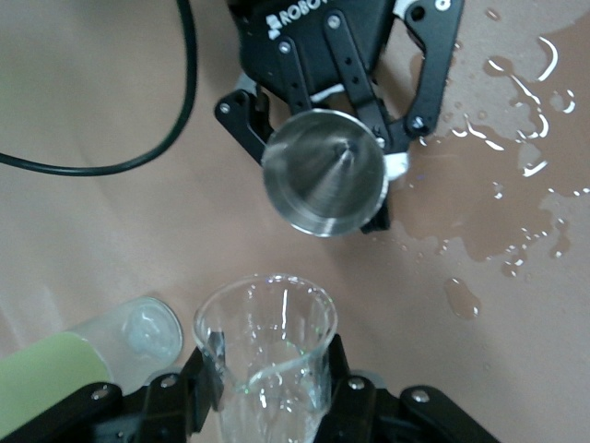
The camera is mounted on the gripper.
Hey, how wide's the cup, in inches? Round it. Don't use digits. two inches
